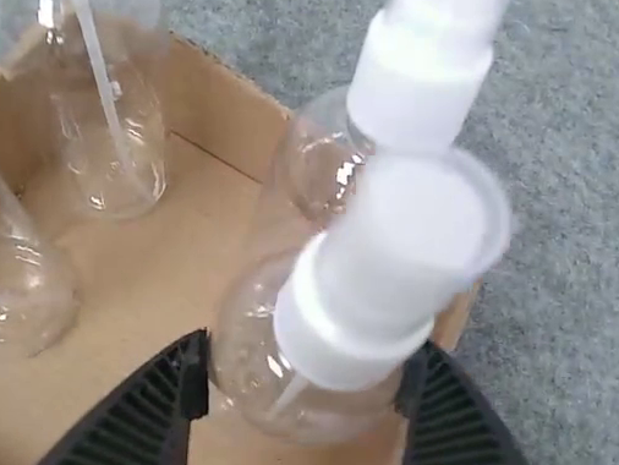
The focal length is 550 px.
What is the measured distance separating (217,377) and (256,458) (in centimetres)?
10.4

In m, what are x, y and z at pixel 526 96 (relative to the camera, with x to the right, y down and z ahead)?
(0.113, -0.071, 0.296)

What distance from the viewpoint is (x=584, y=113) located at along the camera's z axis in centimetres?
29.7

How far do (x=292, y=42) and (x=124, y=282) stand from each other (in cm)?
14.7

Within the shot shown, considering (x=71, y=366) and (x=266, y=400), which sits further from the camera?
(x=71, y=366)

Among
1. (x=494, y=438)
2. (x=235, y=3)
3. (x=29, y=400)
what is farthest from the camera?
(x=235, y=3)

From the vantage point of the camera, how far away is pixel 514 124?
0.288m

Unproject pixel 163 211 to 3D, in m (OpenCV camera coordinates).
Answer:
(-0.064, -0.009, 0.239)

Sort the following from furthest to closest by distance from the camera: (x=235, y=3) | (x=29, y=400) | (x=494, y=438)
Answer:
1. (x=235, y=3)
2. (x=29, y=400)
3. (x=494, y=438)

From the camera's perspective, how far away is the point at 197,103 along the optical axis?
22.9 centimetres

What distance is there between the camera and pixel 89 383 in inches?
8.17

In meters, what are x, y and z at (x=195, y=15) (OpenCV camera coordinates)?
(-0.056, -0.107, 0.275)

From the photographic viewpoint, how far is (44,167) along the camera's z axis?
0.236m

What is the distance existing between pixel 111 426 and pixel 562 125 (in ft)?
0.891

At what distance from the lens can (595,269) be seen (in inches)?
10.44

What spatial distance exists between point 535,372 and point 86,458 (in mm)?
204

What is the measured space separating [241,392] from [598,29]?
0.304 metres

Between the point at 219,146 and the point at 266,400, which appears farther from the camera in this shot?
the point at 219,146

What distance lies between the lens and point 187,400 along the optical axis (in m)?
0.114

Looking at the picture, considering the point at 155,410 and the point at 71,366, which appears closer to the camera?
the point at 155,410

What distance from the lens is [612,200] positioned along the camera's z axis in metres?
0.279

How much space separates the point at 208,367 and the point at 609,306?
21.0cm

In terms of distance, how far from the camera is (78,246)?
0.742ft
